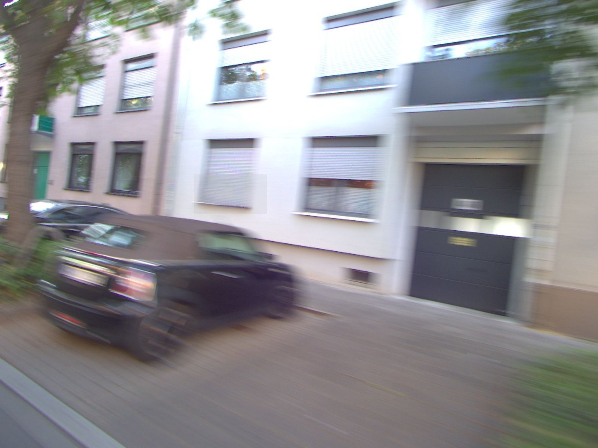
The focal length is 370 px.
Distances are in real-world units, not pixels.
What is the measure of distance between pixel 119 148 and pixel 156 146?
2.29 meters

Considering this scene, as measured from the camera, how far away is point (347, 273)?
8944 millimetres

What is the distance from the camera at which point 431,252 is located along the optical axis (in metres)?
8.36

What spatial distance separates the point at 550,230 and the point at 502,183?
4.72ft

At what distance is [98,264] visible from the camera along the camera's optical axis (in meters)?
3.66

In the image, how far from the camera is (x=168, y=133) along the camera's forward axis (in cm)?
1254

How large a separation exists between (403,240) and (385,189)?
121cm

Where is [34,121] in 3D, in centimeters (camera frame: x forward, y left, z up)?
(506, 354, 132)

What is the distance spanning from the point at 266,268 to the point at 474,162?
5375 mm

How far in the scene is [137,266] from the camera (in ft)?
11.7

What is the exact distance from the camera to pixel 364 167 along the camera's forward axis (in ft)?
28.7

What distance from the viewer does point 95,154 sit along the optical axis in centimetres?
1516

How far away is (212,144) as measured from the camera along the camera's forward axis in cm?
1159

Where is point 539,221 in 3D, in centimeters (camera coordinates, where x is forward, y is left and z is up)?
(677, -447, 4)

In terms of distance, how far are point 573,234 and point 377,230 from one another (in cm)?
363

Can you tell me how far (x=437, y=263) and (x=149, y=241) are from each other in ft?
21.4

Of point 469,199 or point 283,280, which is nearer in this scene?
point 283,280

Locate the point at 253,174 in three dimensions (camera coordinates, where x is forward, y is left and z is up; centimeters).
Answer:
(1058, 128, 134)

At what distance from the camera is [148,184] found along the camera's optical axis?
42.5ft

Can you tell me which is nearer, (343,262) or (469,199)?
(469,199)

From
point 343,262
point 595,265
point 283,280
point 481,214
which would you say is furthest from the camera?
point 343,262

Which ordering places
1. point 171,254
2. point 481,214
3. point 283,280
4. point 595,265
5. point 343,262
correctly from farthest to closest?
point 343,262 > point 481,214 > point 595,265 > point 283,280 > point 171,254
